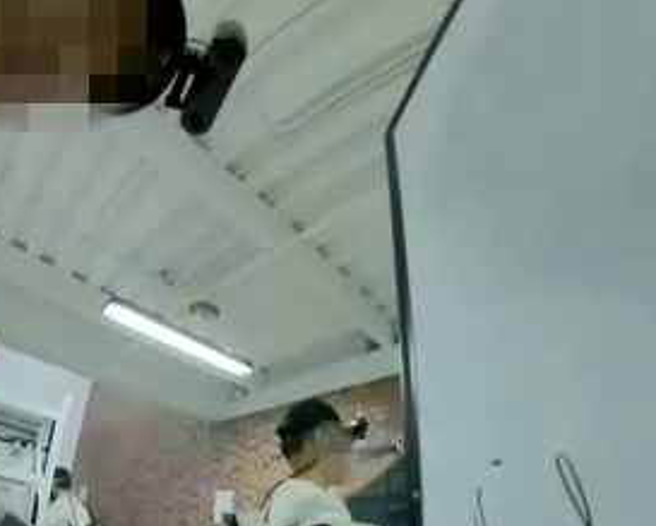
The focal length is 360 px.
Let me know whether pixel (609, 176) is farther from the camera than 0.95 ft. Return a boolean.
False

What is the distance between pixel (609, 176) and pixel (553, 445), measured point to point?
They're about 0.4 ft apart.

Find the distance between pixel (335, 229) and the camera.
Approximately 7.6 ft.

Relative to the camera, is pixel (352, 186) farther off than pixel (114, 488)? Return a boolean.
False

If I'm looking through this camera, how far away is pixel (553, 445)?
Estimated at 0.4 ft.

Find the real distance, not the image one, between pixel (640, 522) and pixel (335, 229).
Looks like 7.4 ft.

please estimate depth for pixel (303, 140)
Estimated at 6.2 ft.

